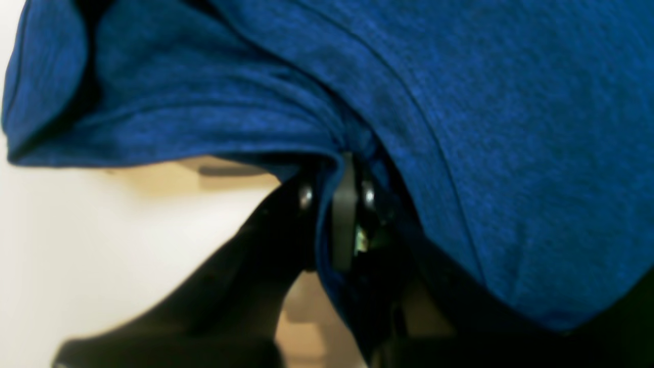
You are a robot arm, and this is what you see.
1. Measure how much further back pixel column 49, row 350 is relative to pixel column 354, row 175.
approximately 0.047m
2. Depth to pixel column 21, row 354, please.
approximately 0.144m
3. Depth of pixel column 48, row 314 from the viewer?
approximately 0.134m
